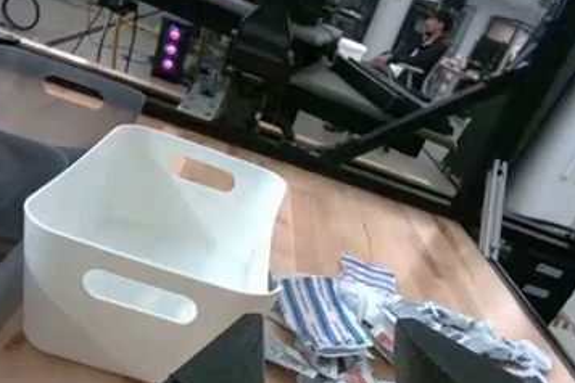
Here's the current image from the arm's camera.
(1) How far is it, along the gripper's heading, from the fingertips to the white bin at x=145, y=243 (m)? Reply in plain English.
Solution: The fingertips would draw even with the white bin at x=145, y=243 after a forward move of 0.318 m.
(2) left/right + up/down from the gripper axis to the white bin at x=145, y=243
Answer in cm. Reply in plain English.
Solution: Aligning the claw with the white bin at x=145, y=243 in gripper coordinates takes 13.1 cm to the left and 9.1 cm down.
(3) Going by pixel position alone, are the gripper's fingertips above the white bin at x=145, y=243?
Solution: No.
